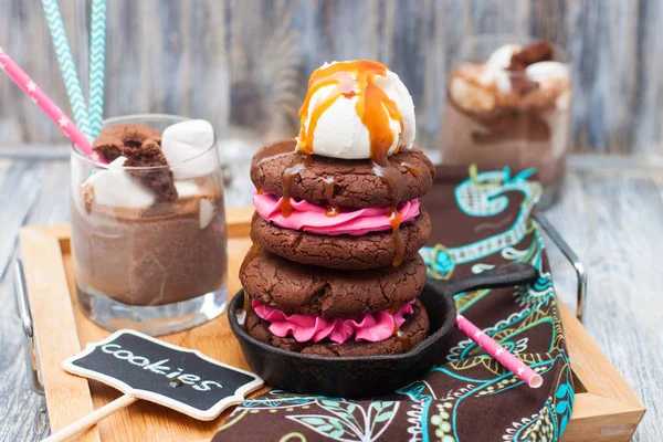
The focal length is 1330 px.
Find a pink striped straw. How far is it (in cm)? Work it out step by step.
Location: (500, 353)
Edges: (456, 318), (542, 385)
Apparent size = √((542 - 456)² + (385 - 318)²) = 109 px
Actual size ≈ 4.5 cm
Distance from the camera = focal length × actual size / apparent size = 1330 × 4.5 / 109 = 54.9 cm
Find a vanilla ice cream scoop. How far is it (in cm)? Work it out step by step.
Location: (356, 112)
Edges: (300, 114), (413, 109)
Apparent size = √((413 - 300)² + (114 - 109)²) = 113 px
Actual size ≈ 4.6 cm
Distance from the camera = focal length × actual size / apparent size = 1330 × 4.6 / 113 = 54.1 cm
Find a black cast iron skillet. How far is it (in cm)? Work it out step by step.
Location: (369, 367)
Edges: (263, 378), (535, 279)
Apparent size = √((535 - 263)² + (378 - 279)²) = 289 px
Actual size ≈ 12.1 cm
Distance from the camera = focal length × actual size / apparent size = 1330 × 12.1 / 289 = 55.7 cm
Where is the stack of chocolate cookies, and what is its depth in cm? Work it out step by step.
Location: (337, 253)
Edges: (335, 158), (337, 355)
Apparent size = √((337 - 335)² + (355 - 158)²) = 197 px
Actual size ≈ 8.1 cm
Distance from the camera = focal length × actual size / apparent size = 1330 × 8.1 / 197 = 54.7 cm
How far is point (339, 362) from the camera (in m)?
0.544
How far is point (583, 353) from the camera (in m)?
0.598
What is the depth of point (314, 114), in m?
0.535
